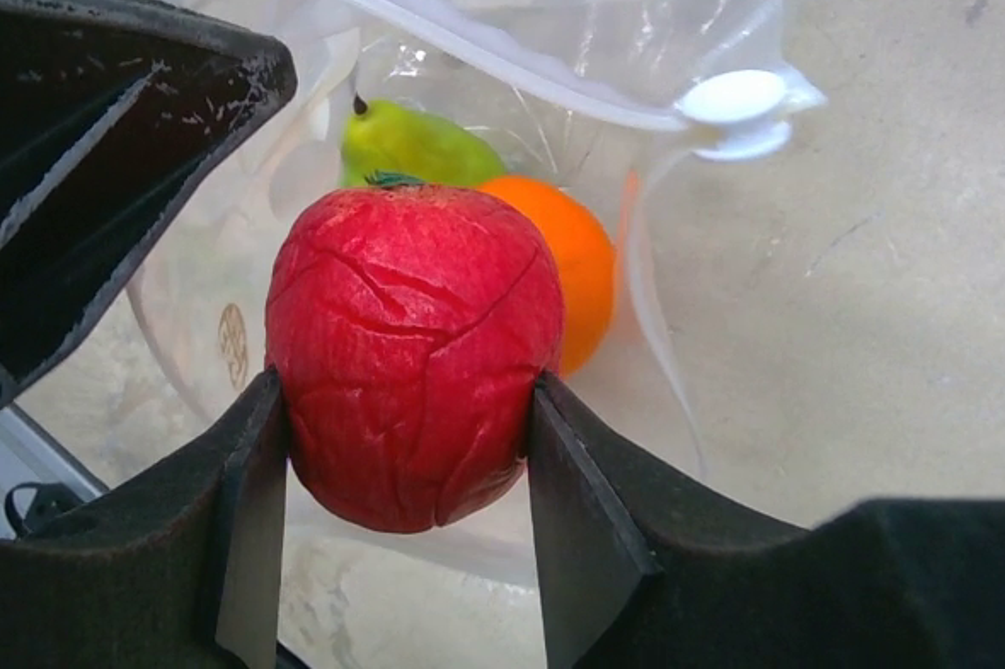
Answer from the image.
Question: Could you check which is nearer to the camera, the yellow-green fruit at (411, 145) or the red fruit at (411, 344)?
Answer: the red fruit

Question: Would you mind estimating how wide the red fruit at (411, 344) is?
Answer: 5.5 cm

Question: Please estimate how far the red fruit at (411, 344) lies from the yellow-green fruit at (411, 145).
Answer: 15.9 cm

